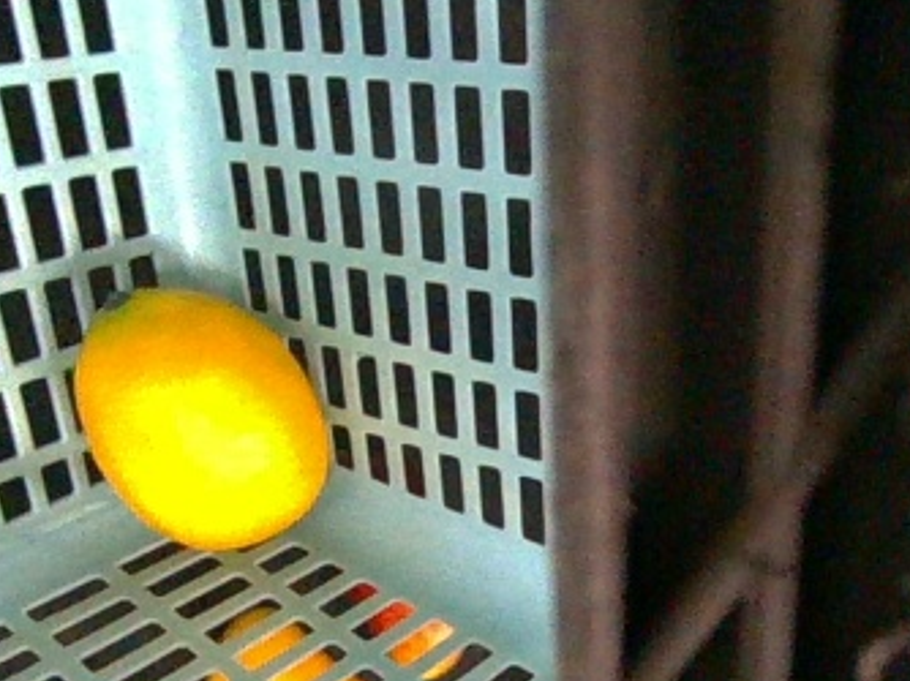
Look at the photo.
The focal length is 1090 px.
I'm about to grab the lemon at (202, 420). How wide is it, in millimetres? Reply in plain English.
To fit around the lemon at (202, 420), the fingers should spread 57 mm.
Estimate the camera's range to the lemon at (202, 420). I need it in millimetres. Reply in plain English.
Relative to the camera, the lemon at (202, 420) sits at a depth of 281 mm.
